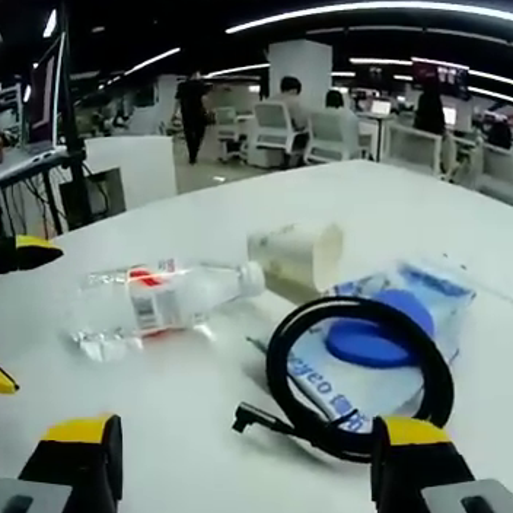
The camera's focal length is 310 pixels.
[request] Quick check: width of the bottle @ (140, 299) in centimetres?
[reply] 5.6 centimetres
